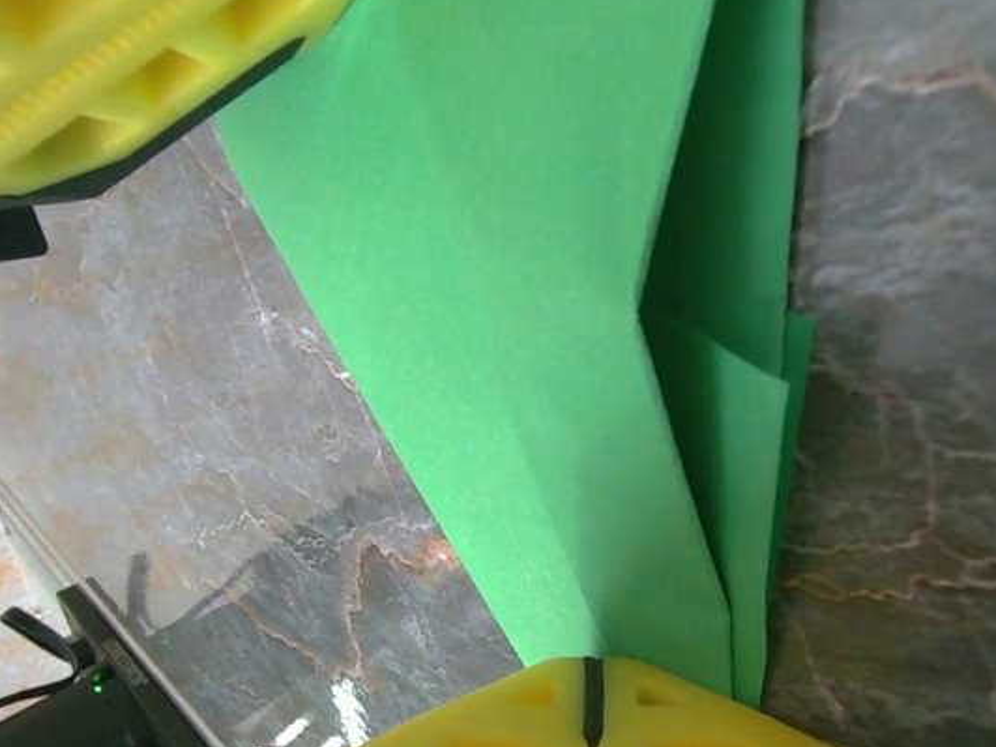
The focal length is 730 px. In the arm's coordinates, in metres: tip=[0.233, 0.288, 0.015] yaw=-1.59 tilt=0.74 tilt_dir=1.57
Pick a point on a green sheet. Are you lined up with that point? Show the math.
Green sheet: pixel (534, 251)
Going straight down, the gripper lands at: (614, 686)
Gap right in the image ≈ -0.009 m
Gap up in the image ≈ 0.056 m
Image right, in the arm's axes = (cos(yaw), sin(yaw)) = (cos(-1.59), sin(-1.59)) = (-0.019, -1.000)
Image up, in the arm's axes = (-sin(yaw), cos(yaw)) = (1.000, -0.019)
Move = gap right × image right + gap up × image up = -0.009 × (-0.019, -1.000) + 0.056 × (1.000, -0.019) = (0.056, 0.008) m
Goal = tip + move = (0.233, 0.288) + (0.056, 0.008) = (0.289, 0.296) m
Distance to move = √(0.056² + 0.008²) = 0.057 m
Lined up (within 0.02 m)? 0.057 ≥ 0.02, so no
